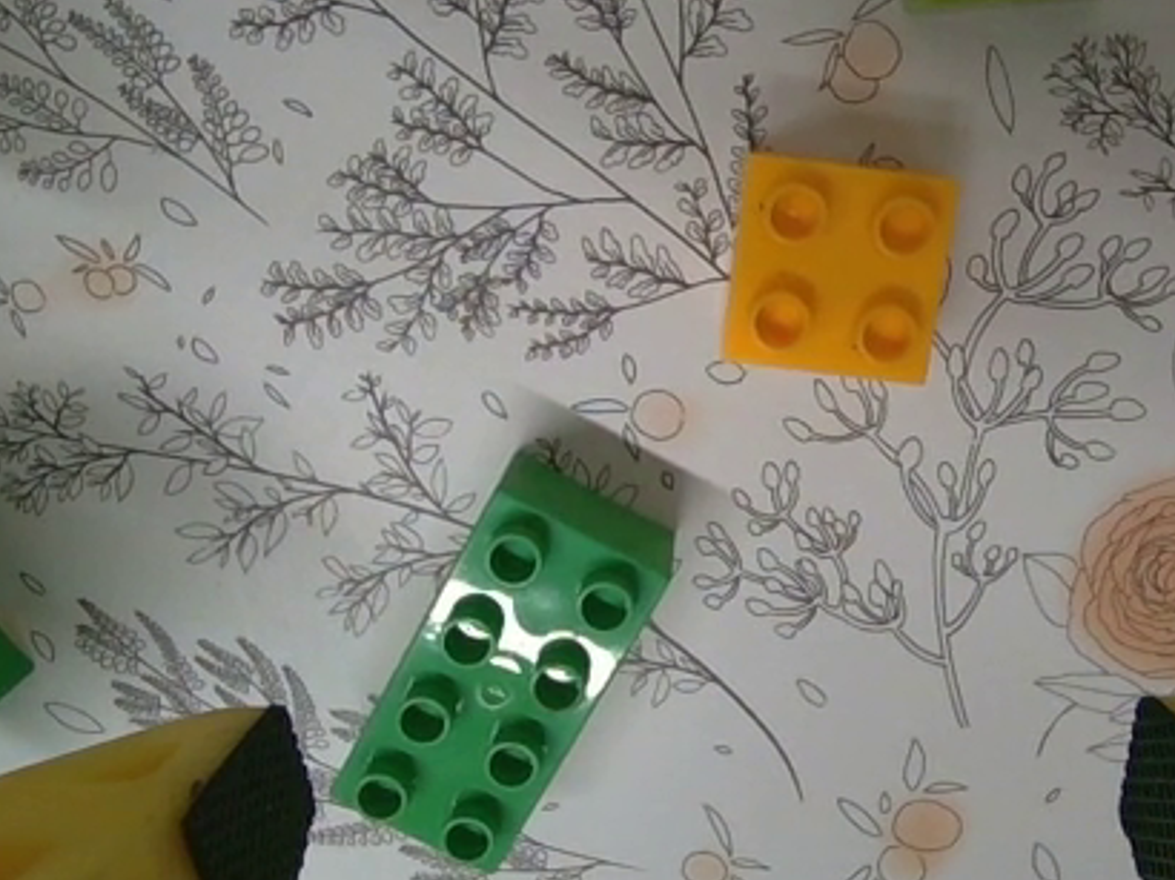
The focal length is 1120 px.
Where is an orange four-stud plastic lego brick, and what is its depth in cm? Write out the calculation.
Position in the image: (843, 265)
Edge pixels: (734, 252), (947, 280)
Size in the image = √((947 - 734)² + (280 - 252)²) = 215 px
True size ≈ 3.2 cm
Depth = focal length · true size / size in the image = 1120 · 3.2 / 215 = 16.7 cm
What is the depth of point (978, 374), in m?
0.190
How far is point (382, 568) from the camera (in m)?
0.198
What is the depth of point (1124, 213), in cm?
18.4
